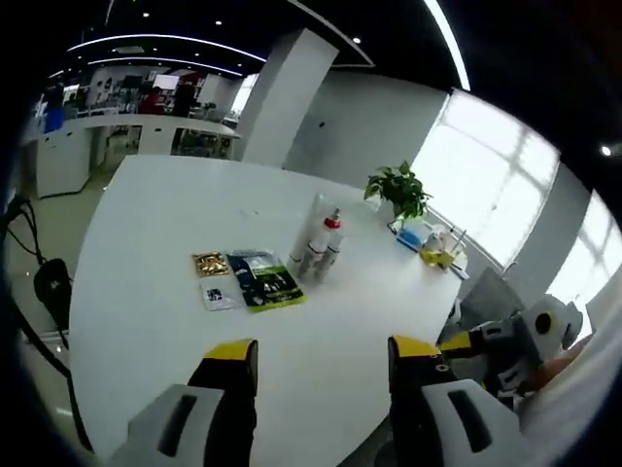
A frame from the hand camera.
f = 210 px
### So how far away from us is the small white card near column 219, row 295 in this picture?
That's 29.6 centimeters.

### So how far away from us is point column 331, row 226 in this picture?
That's 41.0 centimeters.

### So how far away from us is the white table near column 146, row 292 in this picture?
That's 22.2 centimeters.

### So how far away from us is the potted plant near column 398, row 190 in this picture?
That's 107.7 centimeters.

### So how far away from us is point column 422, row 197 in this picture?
That's 110.4 centimeters.

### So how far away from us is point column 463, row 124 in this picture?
That's 178.4 centimeters.

